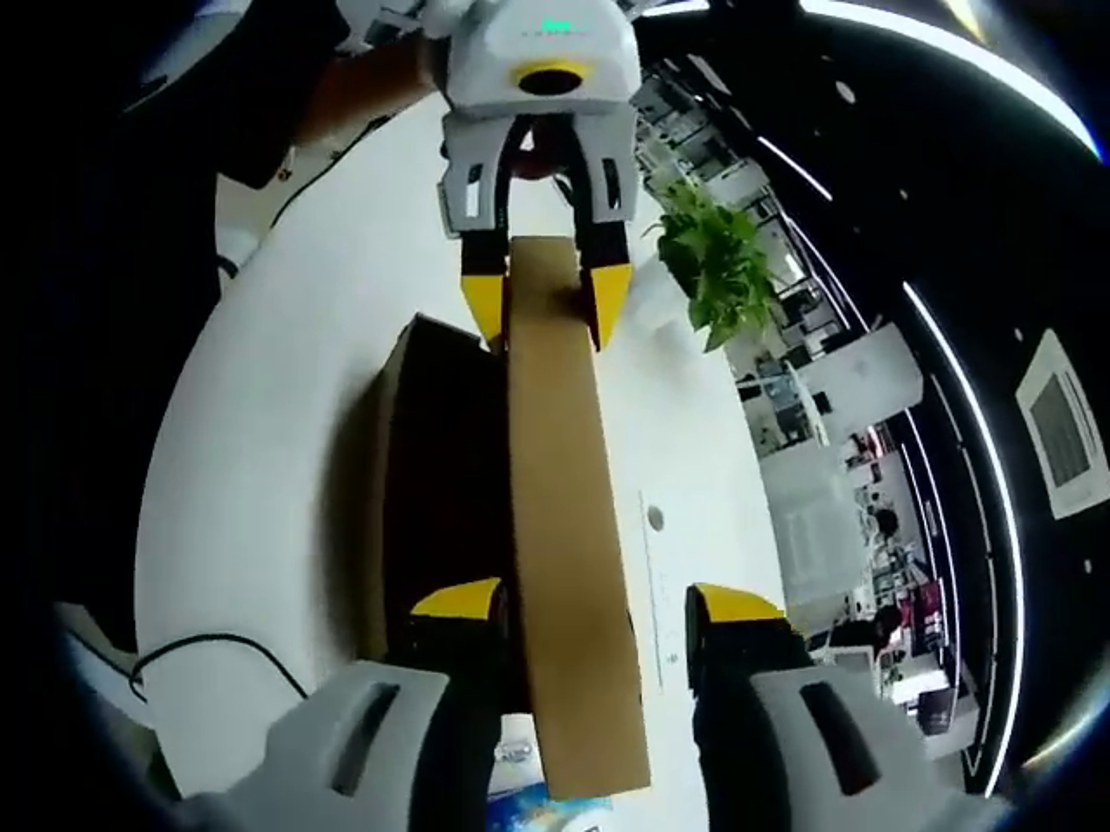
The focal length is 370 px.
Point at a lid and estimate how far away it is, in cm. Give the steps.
Position in the image: (564, 520)
Edge pixels: (514, 523), (615, 509)
Apparent size = √((615 − 514)² + (523 − 509)²) = 102 px
Physical size ≈ 3.9 cm
Depth = focal length × physical size ÷ apparent size = 370 × 3.9 ÷ 102 = 14.1 cm
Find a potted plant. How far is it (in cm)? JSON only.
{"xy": [720, 260], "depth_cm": 59.1}
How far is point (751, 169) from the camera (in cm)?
465.1
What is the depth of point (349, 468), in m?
0.261
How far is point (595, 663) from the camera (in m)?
0.109
